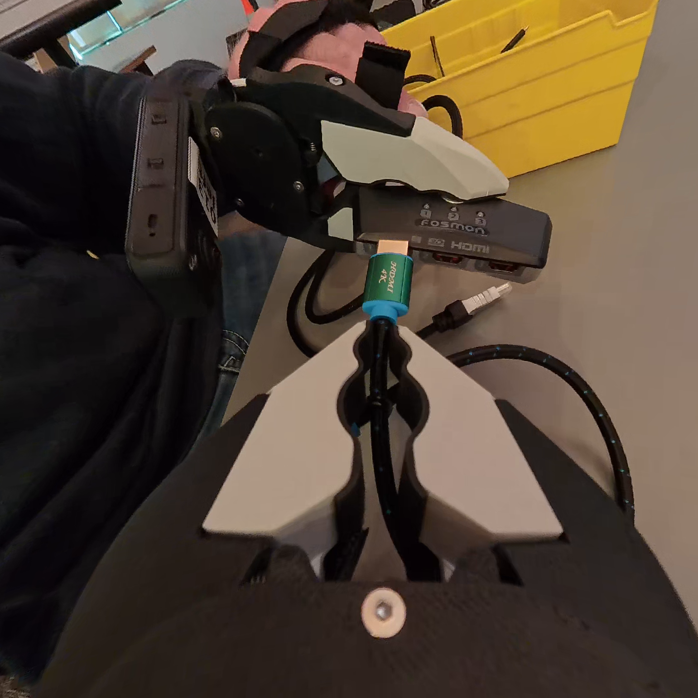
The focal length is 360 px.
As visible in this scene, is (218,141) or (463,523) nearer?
(463,523)

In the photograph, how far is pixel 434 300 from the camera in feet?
0.94

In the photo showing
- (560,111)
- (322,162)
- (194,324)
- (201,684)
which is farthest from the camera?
(194,324)

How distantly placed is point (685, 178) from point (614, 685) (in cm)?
35.7

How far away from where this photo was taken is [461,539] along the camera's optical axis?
2.50 inches

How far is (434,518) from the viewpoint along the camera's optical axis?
0.219 ft

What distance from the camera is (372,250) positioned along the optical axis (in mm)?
176

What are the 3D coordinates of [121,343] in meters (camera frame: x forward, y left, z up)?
(0.313, 0.181, 0.004)

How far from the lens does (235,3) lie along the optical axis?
3.60 m

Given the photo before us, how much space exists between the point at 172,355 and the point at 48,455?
4.32 inches

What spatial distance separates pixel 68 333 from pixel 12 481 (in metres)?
0.10

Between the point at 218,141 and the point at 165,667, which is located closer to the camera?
the point at 165,667

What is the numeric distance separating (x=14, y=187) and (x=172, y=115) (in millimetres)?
242

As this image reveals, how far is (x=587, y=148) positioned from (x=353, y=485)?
0.38 meters

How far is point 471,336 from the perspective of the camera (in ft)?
0.82

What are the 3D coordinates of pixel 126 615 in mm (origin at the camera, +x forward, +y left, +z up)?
(54, 31, -38)

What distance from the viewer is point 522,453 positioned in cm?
7.5

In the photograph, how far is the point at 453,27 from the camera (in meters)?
0.41

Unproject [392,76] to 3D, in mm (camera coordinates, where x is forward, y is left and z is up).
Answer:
(170, -21, 124)

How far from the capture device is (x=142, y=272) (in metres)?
0.15

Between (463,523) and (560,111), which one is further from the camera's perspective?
(560,111)

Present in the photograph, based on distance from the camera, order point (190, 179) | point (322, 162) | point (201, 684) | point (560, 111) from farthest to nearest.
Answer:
point (560, 111)
point (322, 162)
point (190, 179)
point (201, 684)

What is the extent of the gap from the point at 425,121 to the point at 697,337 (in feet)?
0.62
